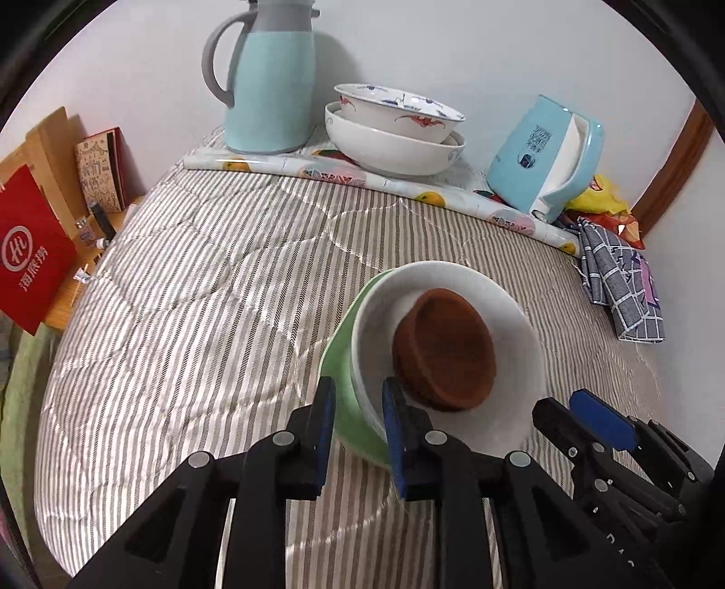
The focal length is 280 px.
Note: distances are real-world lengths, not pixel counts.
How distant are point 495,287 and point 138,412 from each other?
26.8 cm

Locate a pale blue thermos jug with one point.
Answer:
(268, 82)

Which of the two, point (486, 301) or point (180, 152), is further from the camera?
point (180, 152)

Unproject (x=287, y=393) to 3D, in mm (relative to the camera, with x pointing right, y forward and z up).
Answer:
(-49, 185, -55)

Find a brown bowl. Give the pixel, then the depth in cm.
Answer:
(447, 351), 14.7 cm

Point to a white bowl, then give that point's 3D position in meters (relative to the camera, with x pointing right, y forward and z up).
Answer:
[517, 326], at (0.101, 0.158, -0.008)

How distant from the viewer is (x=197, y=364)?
18.0 centimetres

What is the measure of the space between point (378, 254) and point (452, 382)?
162 millimetres

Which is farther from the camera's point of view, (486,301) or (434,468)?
(486,301)

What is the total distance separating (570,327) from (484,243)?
0.504 ft

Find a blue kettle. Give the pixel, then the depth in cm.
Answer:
(544, 154), 28.1 cm

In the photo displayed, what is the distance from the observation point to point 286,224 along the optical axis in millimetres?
265

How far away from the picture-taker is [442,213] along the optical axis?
0.323m

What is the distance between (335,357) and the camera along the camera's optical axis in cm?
15.2

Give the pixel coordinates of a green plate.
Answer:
(349, 394)

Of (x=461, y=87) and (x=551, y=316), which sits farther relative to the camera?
(x=461, y=87)

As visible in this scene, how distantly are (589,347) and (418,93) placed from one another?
458mm

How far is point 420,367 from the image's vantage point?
129 mm

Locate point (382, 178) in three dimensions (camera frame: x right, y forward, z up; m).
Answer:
(0.028, 0.303, 0.162)

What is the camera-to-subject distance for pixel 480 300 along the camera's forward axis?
16.9 cm

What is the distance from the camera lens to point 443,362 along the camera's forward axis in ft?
0.464

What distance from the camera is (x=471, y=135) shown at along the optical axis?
39.7 cm
